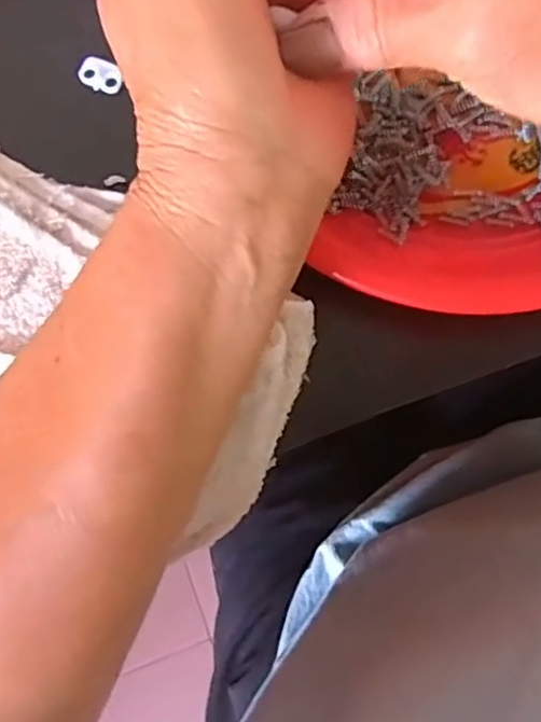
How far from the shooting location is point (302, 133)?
0.195 metres

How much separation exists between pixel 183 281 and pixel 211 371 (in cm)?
2.9

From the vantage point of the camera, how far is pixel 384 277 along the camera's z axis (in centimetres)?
25.5

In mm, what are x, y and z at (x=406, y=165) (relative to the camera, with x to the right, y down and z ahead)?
(56, -79, 271)

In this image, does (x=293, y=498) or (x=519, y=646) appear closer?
(x=519, y=646)

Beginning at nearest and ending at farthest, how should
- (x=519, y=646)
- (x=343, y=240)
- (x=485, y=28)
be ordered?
(x=485, y=28)
(x=519, y=646)
(x=343, y=240)

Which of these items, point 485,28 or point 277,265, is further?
point 277,265

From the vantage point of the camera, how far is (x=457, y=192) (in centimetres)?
27.1

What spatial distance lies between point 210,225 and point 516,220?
0.142 metres

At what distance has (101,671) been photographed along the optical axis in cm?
22.4

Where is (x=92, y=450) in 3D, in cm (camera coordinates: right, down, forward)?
(-4.8, 2.4, 19.4)

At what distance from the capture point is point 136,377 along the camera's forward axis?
191mm

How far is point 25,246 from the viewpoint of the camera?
0.878 ft

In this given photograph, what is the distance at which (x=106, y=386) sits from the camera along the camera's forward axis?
19.1 centimetres

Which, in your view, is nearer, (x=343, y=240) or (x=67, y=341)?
(x=67, y=341)

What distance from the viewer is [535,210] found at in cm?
26.7

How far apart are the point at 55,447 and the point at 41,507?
0.64 inches

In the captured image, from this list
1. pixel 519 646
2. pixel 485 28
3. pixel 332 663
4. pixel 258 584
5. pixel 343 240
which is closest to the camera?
pixel 485 28

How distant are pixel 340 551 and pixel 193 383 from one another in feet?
0.747

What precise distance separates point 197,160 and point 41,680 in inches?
5.93

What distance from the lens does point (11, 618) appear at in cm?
19.8

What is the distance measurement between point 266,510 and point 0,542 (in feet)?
0.944

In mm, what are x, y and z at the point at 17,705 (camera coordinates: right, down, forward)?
(-69, 95, 201)
